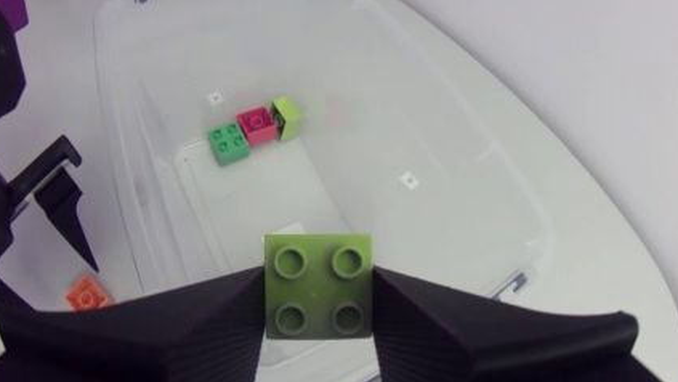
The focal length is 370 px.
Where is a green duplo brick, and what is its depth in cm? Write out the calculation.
Pixel: (286, 114)
Edges: (280, 99), (293, 137)
Size in pixels = √((293 − 280)² + (137 − 99)²) = 40 px
Real size ≈ 4.0 cm
Distance from the camera = focal length × real size / size in pixels = 370 × 4.0 / 40 = 37.0 cm
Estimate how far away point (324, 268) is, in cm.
9.6
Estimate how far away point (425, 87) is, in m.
0.213
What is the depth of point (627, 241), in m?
0.392
